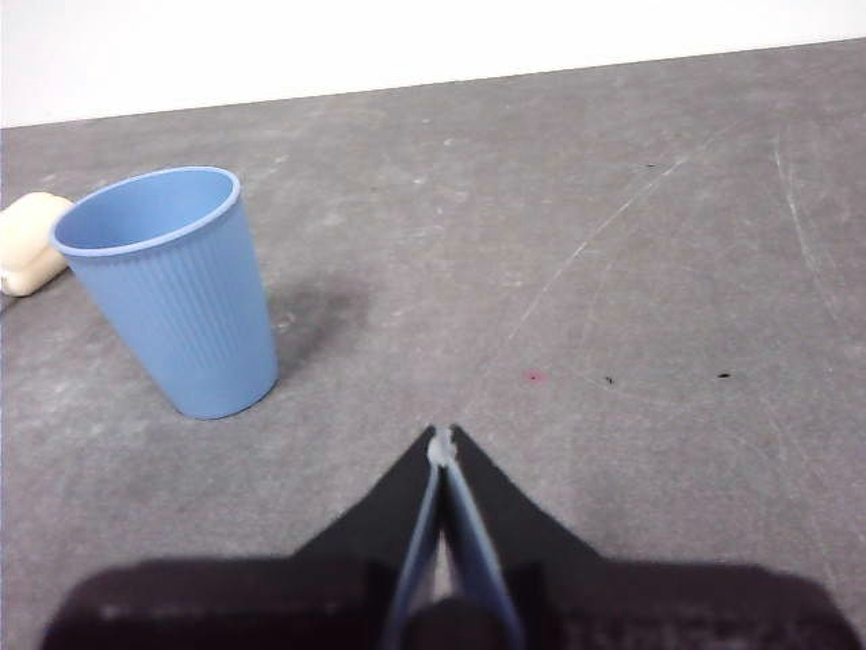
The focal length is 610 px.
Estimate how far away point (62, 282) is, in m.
0.451
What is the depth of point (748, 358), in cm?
29.4
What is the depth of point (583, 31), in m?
0.671
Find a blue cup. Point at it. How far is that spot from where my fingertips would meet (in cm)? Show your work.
Where the fingertips would meet: at (443, 440), depth ≈ 13.4 cm
Blue cup: at (157, 244), depth ≈ 24.4 cm
Ahead = object depth - fingertip depth = 24.4 - 13.4 = 11.0 cm
Right of the fingertips ≈ -11.4 cm
Down from the fingertips ≈ -5.7 cm
Distance = √(ahead² + right² + down²) = √(11.0² + (-11.4)² + (-5.7)²) = 16.8 cm
